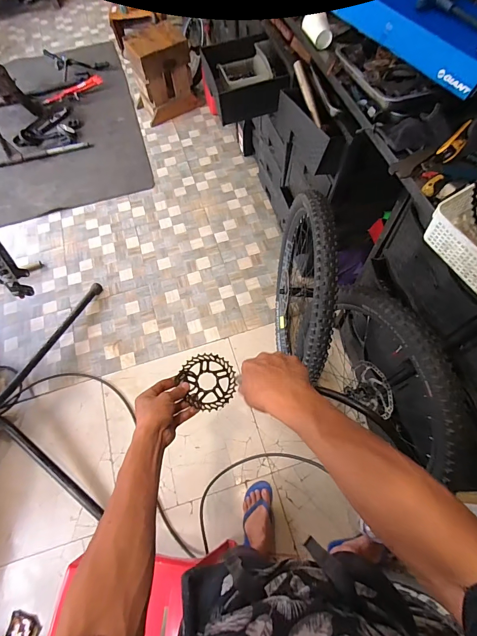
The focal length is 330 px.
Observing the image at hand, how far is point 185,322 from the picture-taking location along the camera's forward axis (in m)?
1.572

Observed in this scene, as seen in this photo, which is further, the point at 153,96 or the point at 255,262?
the point at 153,96

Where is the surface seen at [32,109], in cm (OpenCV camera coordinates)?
(-130.1, -131.4, 210.1)

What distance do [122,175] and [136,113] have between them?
21.50 inches

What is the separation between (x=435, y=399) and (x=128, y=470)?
67.5cm

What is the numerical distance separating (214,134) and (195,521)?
2115 mm

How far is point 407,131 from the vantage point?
2.555ft

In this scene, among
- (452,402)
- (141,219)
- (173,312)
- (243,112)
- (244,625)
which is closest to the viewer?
(244,625)

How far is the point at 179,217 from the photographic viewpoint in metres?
1.840

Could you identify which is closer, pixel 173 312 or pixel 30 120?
pixel 173 312

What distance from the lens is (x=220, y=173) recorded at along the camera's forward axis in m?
1.963

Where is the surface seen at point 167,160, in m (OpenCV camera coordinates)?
(-0.424, -0.943, 1.998)

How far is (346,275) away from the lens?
142.6 cm

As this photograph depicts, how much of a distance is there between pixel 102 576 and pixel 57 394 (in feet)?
4.221

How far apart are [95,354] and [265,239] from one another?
1011mm

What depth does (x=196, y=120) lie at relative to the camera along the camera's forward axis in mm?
2159

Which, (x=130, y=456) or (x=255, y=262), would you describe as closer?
(x=130, y=456)

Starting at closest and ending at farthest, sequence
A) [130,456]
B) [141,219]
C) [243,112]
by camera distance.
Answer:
[130,456], [243,112], [141,219]

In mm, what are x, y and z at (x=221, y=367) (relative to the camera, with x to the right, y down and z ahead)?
(-32, 94, 637)

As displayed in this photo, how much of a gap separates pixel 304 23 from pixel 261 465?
150.0 cm

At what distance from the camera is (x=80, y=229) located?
1824mm

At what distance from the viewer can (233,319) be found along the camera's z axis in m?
1.573

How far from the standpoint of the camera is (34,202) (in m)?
1.899
